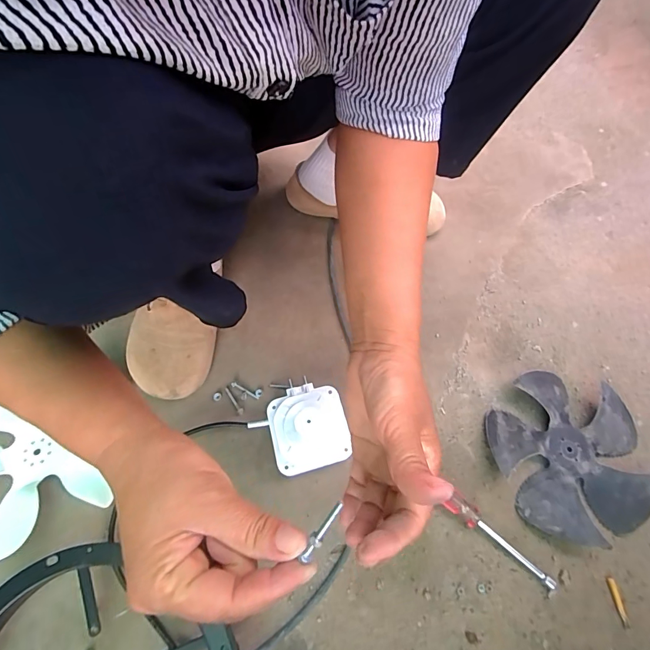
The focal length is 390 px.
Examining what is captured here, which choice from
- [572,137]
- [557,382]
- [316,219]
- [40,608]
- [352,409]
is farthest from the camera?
[572,137]

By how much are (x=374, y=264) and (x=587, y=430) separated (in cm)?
37.6

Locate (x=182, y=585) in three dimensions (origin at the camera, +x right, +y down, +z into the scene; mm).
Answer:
(-69, 128, 204)

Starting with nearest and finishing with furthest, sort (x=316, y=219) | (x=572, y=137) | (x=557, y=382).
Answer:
(x=557, y=382)
(x=316, y=219)
(x=572, y=137)

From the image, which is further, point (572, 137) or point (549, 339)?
point (572, 137)

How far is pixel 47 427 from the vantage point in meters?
0.25

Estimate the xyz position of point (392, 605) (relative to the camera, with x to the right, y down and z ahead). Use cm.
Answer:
(7.0, 28.2, 40.8)

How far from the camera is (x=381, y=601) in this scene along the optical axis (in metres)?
0.41

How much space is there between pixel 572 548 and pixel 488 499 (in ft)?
0.32

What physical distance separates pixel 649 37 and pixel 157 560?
1.39 meters

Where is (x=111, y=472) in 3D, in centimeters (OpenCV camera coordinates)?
(-12.1, 8.4, 23.5)

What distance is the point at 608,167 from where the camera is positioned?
67.3 centimetres

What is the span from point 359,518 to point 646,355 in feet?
1.66

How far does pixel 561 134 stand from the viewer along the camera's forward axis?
0.72 meters

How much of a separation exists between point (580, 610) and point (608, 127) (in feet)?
2.67

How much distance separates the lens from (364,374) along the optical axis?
10.68 inches

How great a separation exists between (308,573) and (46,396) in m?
0.19

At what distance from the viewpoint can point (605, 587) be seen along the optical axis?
410 mm

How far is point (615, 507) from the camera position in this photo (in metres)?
0.43

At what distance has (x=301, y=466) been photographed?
0.43 meters

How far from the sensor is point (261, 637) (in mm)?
396

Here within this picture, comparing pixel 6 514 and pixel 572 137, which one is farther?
pixel 572 137

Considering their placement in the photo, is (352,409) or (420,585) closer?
(352,409)
